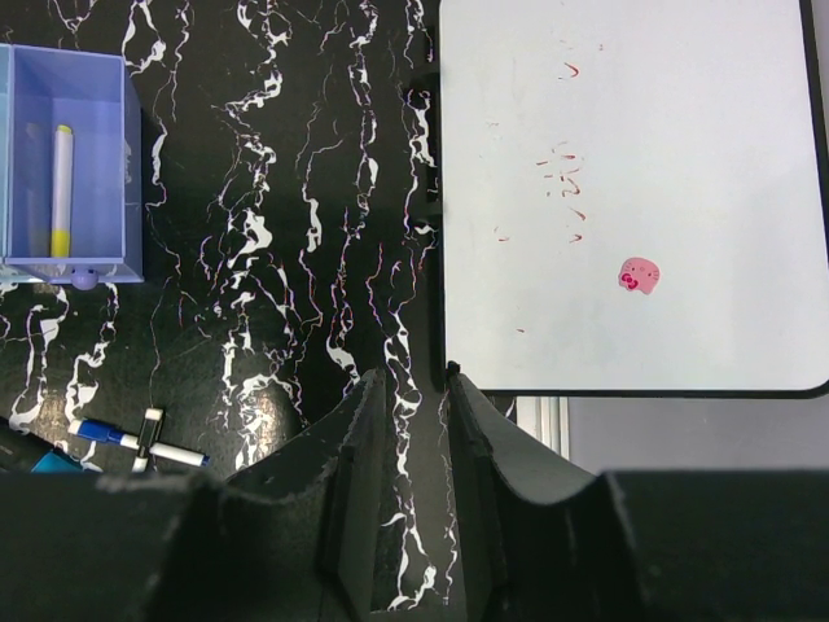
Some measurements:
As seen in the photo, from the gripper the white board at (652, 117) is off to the right.
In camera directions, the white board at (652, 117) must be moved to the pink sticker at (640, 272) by 1 cm to the left, 12 cm down and 0 cm back.
